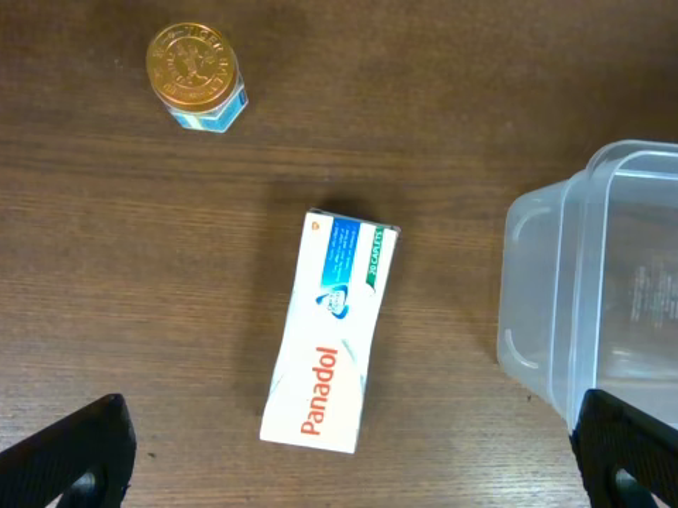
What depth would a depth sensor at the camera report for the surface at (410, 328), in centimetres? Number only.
27.1
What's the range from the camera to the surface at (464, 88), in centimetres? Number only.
27.5
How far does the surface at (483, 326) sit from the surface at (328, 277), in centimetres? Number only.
10.7
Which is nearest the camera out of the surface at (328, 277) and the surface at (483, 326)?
surface at (328, 277)
